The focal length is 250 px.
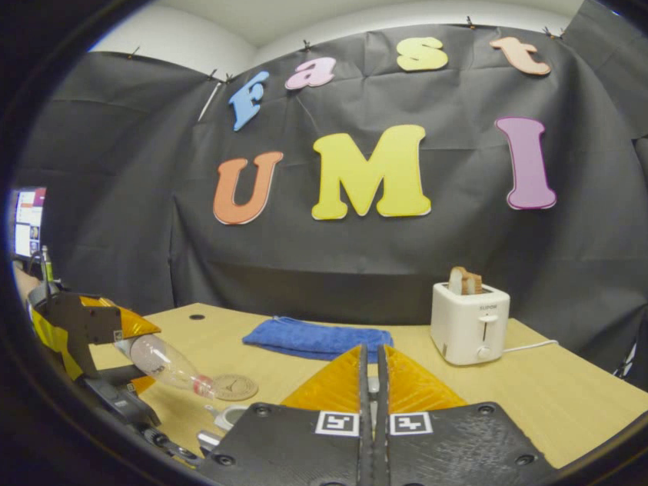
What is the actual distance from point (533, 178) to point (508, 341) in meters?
0.48

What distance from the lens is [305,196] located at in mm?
770

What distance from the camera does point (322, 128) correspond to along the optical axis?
0.79 meters

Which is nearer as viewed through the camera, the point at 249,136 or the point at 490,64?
the point at 490,64

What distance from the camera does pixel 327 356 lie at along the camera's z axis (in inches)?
19.11

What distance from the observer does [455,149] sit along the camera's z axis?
1.863 feet

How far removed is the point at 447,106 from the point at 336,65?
0.57m

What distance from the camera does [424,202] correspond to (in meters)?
0.61

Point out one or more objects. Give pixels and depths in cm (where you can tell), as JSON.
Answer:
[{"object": "coaster", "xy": [235, 387], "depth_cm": 34.0}, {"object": "monitor", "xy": [26, 220]}, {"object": "bottle", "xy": [170, 364]}]

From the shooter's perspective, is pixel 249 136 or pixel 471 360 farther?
pixel 249 136

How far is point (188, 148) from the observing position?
1061 mm

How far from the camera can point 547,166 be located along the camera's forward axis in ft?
1.36

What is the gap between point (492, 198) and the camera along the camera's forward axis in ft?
1.68

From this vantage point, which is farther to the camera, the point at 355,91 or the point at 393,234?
the point at 355,91

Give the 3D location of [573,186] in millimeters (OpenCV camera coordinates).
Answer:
(646, -172, 376)

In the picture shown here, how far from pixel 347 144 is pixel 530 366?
0.83 m

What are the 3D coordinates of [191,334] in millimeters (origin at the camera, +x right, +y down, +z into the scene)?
(-393, 288, 584)

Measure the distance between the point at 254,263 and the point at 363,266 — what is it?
380 mm
